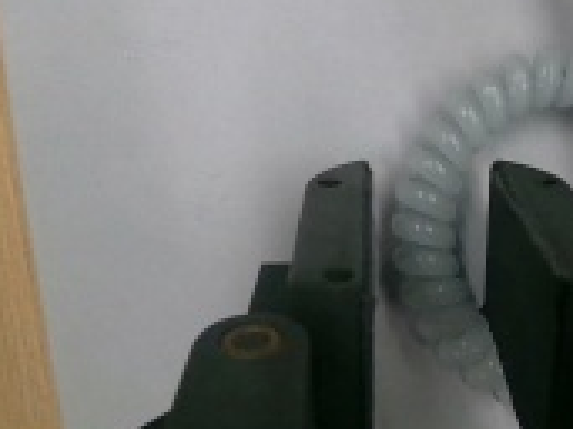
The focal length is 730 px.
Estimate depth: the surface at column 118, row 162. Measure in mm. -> About 117 mm.
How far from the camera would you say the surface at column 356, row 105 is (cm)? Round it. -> About 11 cm.
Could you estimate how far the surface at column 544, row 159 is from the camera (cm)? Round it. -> About 11 cm.
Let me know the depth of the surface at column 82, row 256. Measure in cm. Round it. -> About 12 cm.
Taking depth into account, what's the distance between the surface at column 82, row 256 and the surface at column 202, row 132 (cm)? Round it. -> About 3 cm.
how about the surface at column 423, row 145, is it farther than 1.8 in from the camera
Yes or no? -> Yes.
